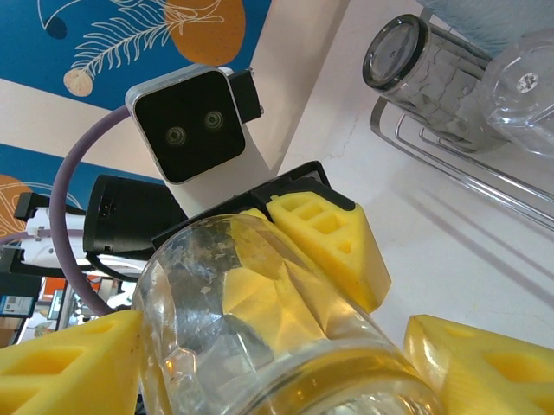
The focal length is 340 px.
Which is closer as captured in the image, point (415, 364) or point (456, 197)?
point (415, 364)

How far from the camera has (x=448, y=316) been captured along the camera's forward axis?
1.168 ft

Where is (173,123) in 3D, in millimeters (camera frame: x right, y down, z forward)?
(-43, -35, 142)

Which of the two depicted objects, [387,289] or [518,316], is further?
[518,316]

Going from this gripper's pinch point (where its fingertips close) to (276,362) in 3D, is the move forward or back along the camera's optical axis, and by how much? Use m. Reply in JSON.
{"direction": "back", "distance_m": 0.031}

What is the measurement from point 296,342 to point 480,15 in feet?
0.995

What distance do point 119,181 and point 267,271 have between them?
18.0 centimetres

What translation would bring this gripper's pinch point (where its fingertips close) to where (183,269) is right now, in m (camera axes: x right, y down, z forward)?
(-0.027, -0.016, 0.002)

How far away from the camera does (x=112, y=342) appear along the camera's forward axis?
2.84 inches

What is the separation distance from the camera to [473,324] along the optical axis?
333 millimetres

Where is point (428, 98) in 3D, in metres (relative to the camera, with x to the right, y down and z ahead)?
(0.123, -0.089, 0.273)

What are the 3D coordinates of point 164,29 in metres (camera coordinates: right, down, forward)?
(-0.213, -0.341, 0.646)

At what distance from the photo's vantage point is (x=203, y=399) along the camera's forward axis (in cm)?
6.6

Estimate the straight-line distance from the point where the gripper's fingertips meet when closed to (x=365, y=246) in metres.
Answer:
0.039

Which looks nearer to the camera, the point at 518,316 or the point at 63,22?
the point at 518,316

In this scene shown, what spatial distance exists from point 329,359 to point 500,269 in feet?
1.086

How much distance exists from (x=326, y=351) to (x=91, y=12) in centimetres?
73.5

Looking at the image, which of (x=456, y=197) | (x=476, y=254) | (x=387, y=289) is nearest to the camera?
(x=387, y=289)

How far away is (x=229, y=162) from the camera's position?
0.541 ft

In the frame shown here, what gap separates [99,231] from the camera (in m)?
0.215

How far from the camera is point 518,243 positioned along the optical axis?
1.018 ft

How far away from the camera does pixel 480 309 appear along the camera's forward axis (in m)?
0.329

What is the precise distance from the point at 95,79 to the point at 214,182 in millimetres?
623

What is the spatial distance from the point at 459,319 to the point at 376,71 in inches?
10.21

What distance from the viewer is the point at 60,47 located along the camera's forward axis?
0.608m

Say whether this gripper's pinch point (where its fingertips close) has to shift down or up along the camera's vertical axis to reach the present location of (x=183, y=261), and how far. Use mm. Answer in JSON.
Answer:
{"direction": "up", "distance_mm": 18}

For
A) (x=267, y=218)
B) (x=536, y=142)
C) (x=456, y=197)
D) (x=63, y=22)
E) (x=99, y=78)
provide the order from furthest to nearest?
1. (x=99, y=78)
2. (x=63, y=22)
3. (x=456, y=197)
4. (x=536, y=142)
5. (x=267, y=218)
